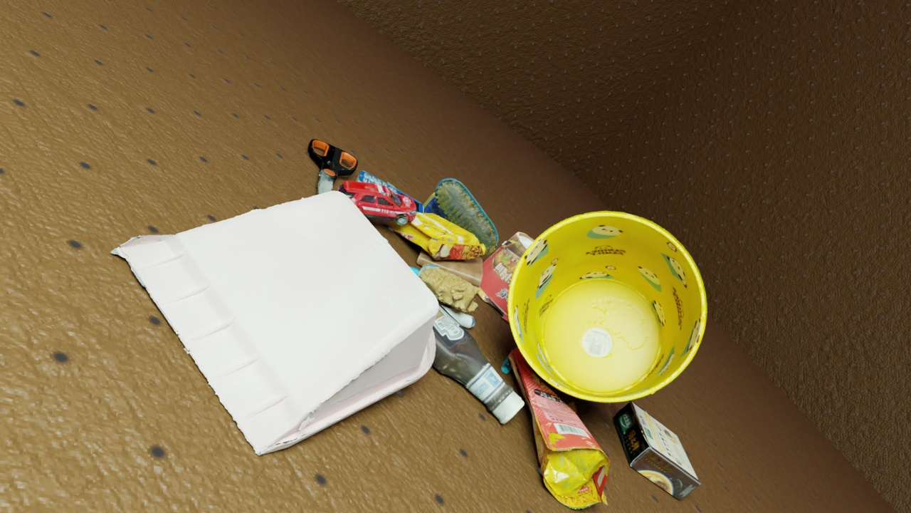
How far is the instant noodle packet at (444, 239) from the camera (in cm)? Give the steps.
Opposite edges: (391, 225), (486, 251)
Actual size ≈ 15.0 cm
Apparent size = √((486 − 391)² + (251 − 225)²) = 98 px
Focal length ≈ 650 px
Depth = focal length × actual size ÷ apparent size = 650 × 15.0 ÷ 98 = 99.5 cm
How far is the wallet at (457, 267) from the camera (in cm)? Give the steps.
Opposite edges: (419, 253), (482, 275)
Actual size ≈ 10.3 cm
Apparent size = √((482 − 419)² + (275 − 253)²) = 67 px
Depth = focal length × actual size ÷ apparent size = 650 × 10.3 ÷ 67 = 99.9 cm
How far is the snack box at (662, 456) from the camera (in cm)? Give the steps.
Opposite edges: (613, 419), (700, 484)
Actual size ≈ 15.9 cm
Apparent size = √((700 − 613)² + (484 − 419)²) = 109 px
Depth = focal length × actual size ÷ apparent size = 650 × 15.9 ÷ 109 = 94.8 cm
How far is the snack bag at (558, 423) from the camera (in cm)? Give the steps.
Opposite edges: (519, 351), (563, 505)
Actual size ≈ 19.3 cm
Apparent size = √((563 − 519)² + (505 − 351)²) = 160 px
Depth = focal length × actual size ÷ apparent size = 650 × 19.3 ÷ 160 = 78.4 cm
